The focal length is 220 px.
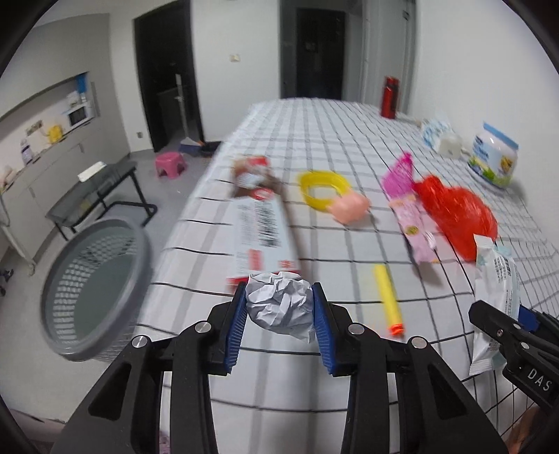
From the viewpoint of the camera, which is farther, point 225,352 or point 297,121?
point 297,121

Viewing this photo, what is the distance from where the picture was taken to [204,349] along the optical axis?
6.7 cm

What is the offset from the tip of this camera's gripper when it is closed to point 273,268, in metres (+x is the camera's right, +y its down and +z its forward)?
(-0.005, -0.009, 0.030)

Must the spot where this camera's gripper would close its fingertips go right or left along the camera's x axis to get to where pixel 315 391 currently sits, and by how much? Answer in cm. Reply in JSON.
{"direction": "right", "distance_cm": 2.5}

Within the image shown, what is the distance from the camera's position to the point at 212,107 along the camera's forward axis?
6.588ft

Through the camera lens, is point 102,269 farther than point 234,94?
No

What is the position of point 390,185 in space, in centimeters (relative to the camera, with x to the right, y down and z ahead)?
(16.8, -7.4, 29.1)

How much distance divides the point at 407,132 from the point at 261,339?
0.75 m

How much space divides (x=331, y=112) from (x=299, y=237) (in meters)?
0.66

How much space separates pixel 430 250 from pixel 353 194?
0.11 meters

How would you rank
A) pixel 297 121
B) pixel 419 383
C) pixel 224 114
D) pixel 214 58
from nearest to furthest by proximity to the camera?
pixel 419 383 < pixel 297 121 < pixel 214 58 < pixel 224 114

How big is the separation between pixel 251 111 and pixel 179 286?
0.74 meters

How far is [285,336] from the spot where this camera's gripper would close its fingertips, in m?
0.05

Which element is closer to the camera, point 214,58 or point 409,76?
point 409,76

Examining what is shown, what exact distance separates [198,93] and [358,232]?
8.065 ft

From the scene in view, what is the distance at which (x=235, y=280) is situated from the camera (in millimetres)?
155

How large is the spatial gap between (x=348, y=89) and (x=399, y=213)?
3.38 metres

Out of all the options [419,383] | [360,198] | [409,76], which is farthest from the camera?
[409,76]

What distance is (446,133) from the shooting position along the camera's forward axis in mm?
412

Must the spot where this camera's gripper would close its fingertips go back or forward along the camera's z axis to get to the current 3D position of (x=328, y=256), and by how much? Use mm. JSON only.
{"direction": "forward", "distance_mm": 83}

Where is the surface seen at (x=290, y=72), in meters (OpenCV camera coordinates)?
(0.161, -2.478, 2.602)

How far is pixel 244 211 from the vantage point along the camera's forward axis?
0.688 ft

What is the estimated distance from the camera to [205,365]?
2.45 inches

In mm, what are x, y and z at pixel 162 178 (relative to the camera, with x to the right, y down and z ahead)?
(-1174, -552, 1851)

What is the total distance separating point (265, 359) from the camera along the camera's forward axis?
142 mm

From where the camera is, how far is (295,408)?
0.11 m

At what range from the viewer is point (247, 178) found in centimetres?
25.5
